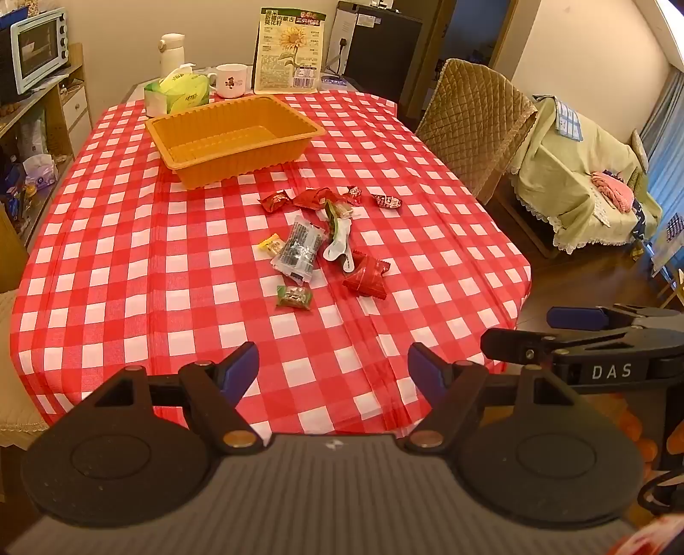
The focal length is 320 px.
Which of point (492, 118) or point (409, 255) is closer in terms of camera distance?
point (409, 255)

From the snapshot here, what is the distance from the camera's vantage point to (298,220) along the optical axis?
407 millimetres

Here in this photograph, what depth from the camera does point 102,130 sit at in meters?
0.55

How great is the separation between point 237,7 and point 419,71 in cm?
219.5

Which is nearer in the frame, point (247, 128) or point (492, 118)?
point (247, 128)

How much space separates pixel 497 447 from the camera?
52 millimetres

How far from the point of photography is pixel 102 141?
52.2 cm

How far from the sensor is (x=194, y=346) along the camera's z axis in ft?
0.99

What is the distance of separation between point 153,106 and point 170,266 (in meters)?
0.49

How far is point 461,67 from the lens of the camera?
95.4 cm

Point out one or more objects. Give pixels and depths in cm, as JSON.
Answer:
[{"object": "orange tray", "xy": [235, 139], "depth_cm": 57.7}, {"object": "tissue pack", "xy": [177, 92], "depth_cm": 57.2}, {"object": "red-checked tablecloth", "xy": [128, 278], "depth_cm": 33.4}, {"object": "small green packet", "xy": [293, 296], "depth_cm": 35.1}, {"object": "white pouch", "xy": [339, 240], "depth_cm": 40.5}, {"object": "red packet", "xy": [367, 275], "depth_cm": 36.7}]

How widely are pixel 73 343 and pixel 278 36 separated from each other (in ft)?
2.82

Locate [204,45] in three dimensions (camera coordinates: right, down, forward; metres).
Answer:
(-0.593, -1.040, 1.111)

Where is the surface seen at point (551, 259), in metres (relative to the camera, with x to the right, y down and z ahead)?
(1.512, -0.074, 1.828)

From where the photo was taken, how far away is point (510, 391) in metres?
0.08

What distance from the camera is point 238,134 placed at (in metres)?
0.59

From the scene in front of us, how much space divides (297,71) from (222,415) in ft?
3.06
